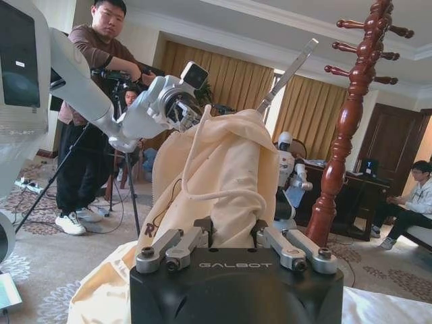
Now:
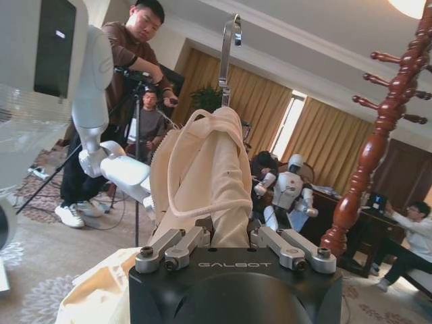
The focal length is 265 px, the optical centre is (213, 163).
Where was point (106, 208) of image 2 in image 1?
[106, 212]
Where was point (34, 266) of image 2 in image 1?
[43, 277]
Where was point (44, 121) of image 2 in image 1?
[22, 132]
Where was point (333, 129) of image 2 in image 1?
[319, 102]
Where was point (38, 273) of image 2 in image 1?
[48, 283]
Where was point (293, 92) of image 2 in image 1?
[274, 71]
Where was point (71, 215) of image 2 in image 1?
[71, 224]
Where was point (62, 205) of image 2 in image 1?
[61, 215]
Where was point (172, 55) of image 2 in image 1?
[148, 51]
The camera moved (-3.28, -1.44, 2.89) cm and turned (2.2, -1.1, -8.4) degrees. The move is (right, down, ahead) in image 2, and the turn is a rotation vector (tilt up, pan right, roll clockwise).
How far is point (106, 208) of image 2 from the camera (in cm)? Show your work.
In image 1: (106, 212)
Lens distortion: small
With the camera's turn undone = (106, 212) rotated by (-2.2, 1.1, 8.4) degrees = (104, 206)
Shift in x = 104 - 106 = -2 px, too small to triangulate
Estimated depth ≈ 237.3 cm
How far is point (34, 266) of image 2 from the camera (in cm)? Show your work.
In image 1: (43, 277)
Lens distortion: small
With the camera's turn undone = (43, 277) rotated by (-2.2, 1.1, 8.4) degrees = (32, 262)
Shift in y = 262 - 266 = -4 px, too small to triangulate
Estimated depth ≈ 142.2 cm
